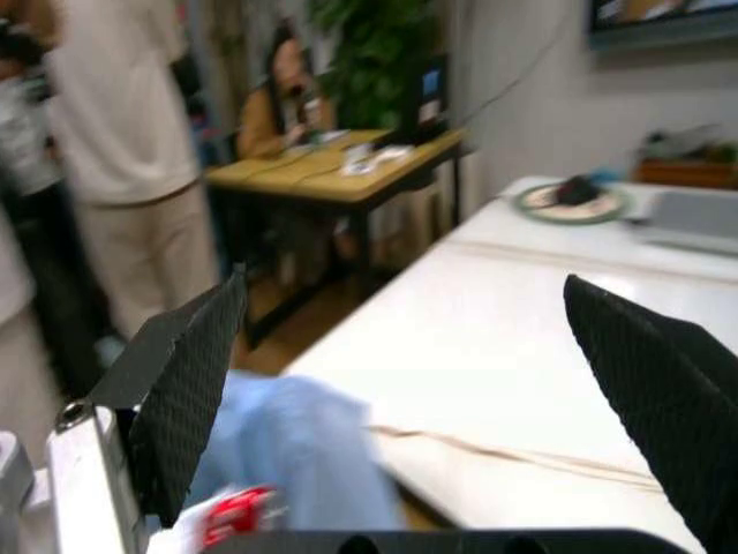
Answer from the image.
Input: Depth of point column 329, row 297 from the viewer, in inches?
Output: 92.1 in
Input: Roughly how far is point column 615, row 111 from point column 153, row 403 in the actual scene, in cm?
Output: 260.6 cm
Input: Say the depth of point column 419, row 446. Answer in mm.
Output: 379 mm
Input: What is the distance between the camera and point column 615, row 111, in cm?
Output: 210.0 cm
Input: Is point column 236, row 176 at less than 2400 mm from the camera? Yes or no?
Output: Yes
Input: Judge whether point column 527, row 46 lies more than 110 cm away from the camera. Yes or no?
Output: Yes
